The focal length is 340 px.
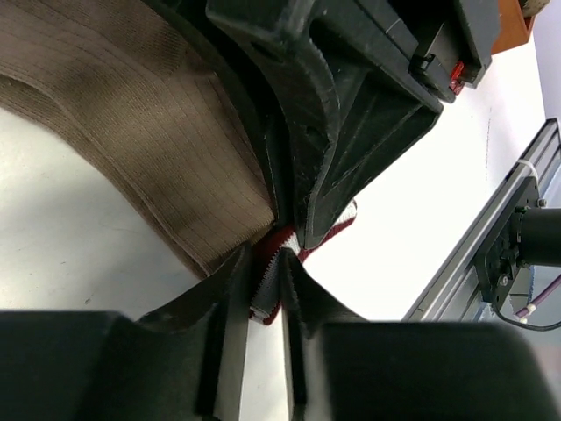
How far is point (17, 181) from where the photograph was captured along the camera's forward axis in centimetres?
10.9

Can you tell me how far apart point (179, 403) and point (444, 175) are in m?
0.299

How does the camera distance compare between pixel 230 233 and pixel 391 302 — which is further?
pixel 391 302

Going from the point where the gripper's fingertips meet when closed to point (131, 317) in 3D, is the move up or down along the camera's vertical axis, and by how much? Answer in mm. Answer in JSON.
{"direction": "down", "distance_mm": 22}

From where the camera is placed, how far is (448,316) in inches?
11.59

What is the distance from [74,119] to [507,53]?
0.487m

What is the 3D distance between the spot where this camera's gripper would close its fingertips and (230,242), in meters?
0.016

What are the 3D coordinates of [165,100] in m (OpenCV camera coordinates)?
(-0.046, -0.046, 0.139)

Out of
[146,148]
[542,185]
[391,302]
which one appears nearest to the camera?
[146,148]

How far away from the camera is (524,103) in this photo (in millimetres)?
455

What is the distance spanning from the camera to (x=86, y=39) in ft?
0.399

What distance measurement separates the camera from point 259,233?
0.519 ft

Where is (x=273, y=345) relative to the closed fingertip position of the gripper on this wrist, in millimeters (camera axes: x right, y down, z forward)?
(3, 49, 24)

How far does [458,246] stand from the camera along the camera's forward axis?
12.33 inches

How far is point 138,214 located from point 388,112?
99mm

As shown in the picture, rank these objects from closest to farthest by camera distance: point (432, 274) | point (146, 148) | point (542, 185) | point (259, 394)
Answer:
point (146, 148) < point (259, 394) < point (432, 274) < point (542, 185)

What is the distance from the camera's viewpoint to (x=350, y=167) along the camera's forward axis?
0.121 meters

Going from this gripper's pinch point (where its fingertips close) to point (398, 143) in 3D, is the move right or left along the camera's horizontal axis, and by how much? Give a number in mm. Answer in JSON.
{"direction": "right", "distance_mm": 53}

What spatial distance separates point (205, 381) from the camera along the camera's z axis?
0.060 metres

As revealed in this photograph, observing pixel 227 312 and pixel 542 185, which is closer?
pixel 227 312

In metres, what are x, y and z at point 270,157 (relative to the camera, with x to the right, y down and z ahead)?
(-0.003, -0.020, 0.126)

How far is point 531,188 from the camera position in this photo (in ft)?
1.396

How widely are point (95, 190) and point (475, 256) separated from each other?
0.335 meters

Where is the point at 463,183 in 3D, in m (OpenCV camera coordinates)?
(0.175, -0.028, 0.324)

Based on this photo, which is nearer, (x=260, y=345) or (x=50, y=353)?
(x=50, y=353)

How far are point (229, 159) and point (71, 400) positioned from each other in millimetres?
133
